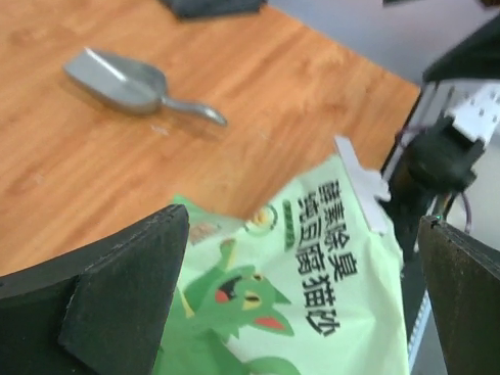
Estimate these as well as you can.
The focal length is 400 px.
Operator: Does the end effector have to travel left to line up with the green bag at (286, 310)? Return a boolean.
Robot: true
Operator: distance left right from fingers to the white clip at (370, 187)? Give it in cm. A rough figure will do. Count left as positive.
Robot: -7
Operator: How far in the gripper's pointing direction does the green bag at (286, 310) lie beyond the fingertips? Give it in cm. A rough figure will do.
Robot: 4
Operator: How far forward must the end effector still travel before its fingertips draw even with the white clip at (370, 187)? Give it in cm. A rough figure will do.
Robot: 16
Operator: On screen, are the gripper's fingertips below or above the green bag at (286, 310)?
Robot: above
